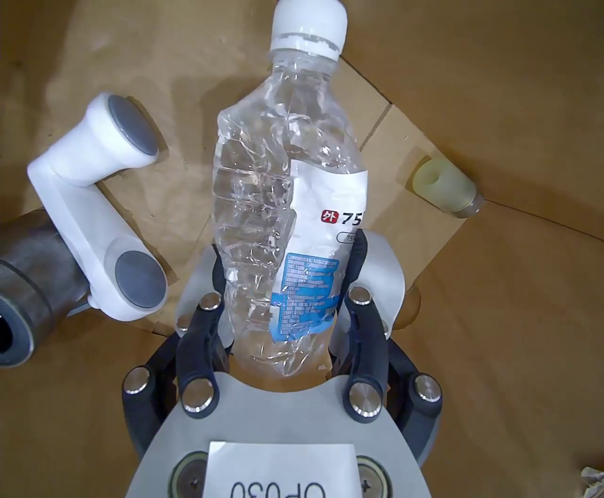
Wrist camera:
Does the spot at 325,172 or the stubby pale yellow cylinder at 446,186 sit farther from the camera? I think the stubby pale yellow cylinder at 446,186.
